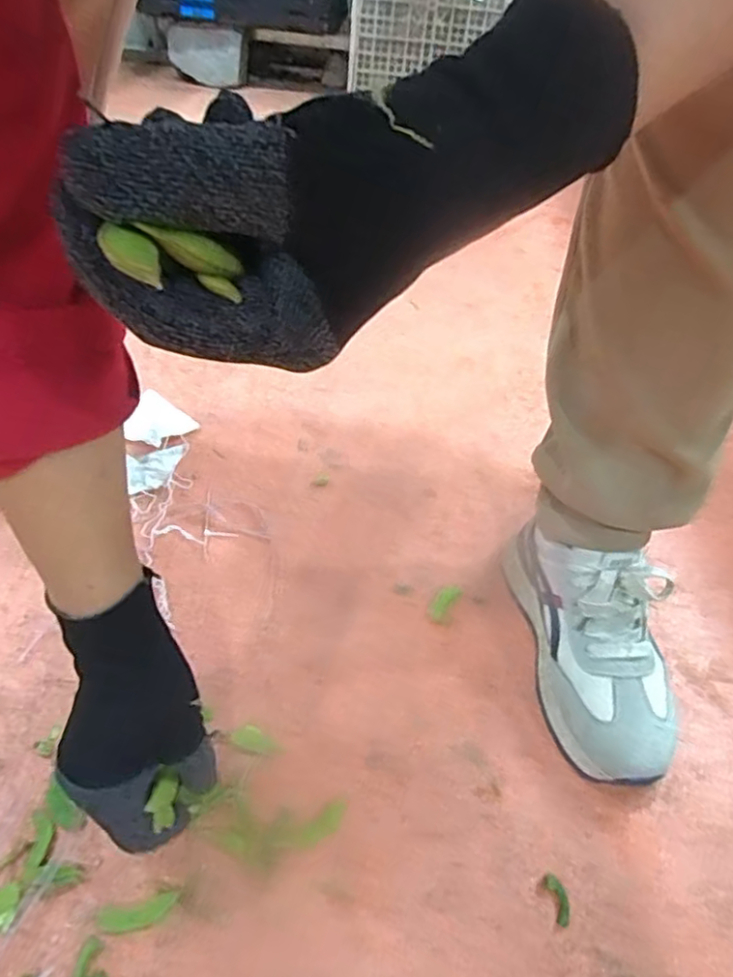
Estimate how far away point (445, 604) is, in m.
0.562
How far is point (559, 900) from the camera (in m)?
0.390
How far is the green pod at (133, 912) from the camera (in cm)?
36.9
